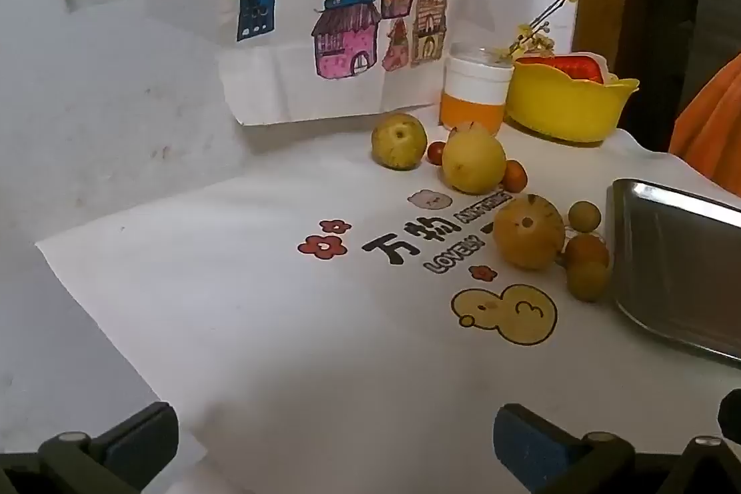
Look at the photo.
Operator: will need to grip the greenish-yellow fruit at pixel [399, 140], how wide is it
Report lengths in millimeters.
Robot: 51 mm.
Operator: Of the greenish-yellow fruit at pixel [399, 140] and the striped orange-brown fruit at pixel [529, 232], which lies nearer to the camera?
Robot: The striped orange-brown fruit.
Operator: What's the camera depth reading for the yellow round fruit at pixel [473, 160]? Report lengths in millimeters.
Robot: 393 mm.
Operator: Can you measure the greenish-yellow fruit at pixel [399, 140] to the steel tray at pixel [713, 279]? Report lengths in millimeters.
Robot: 305 mm.
